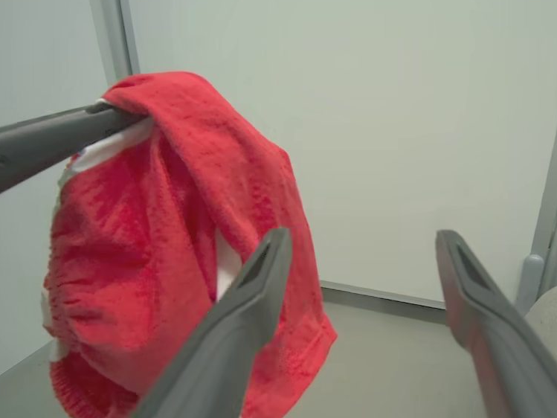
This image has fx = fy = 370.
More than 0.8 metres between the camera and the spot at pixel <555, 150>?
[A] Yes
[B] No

B

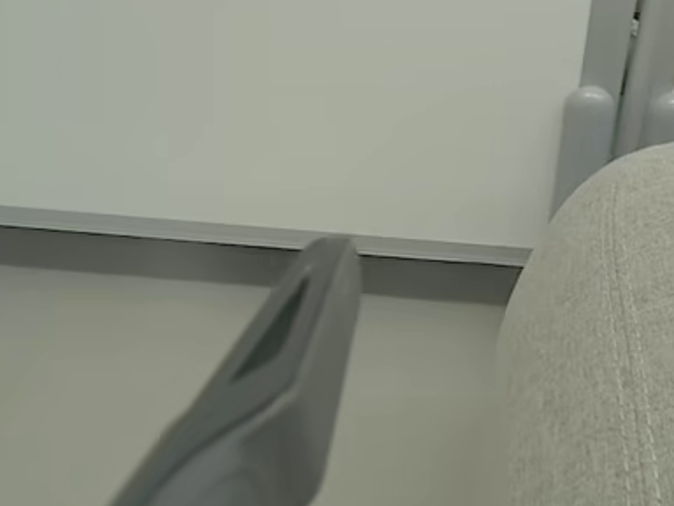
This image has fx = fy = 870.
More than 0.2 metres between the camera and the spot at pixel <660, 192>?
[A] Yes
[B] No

A

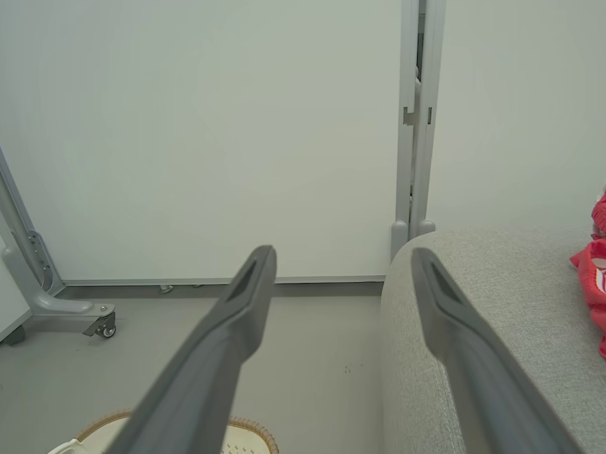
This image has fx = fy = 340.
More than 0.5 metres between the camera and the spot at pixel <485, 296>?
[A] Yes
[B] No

B

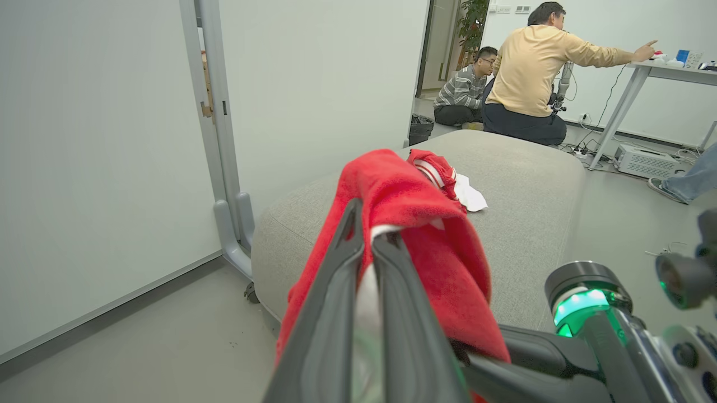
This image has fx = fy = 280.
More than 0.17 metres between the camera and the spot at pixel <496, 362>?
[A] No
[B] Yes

A

